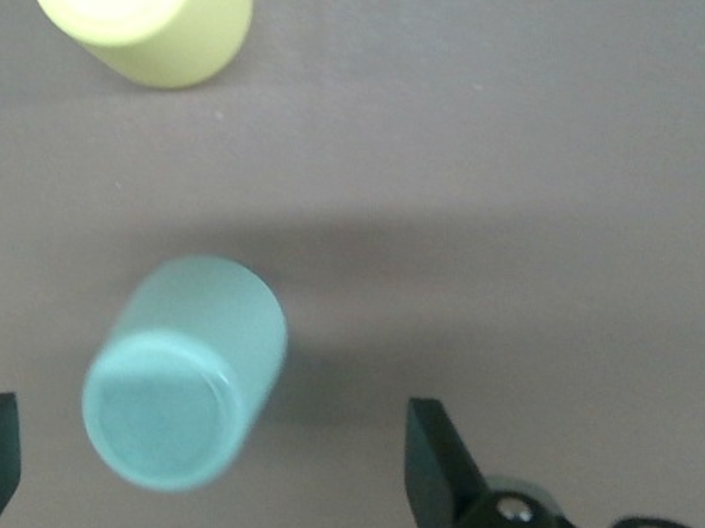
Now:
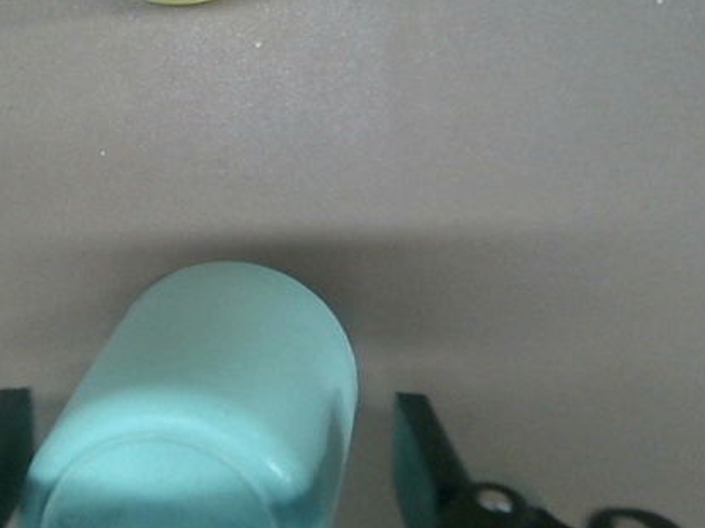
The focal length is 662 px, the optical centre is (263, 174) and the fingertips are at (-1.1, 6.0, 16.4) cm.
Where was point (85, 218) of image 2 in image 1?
[107, 226]
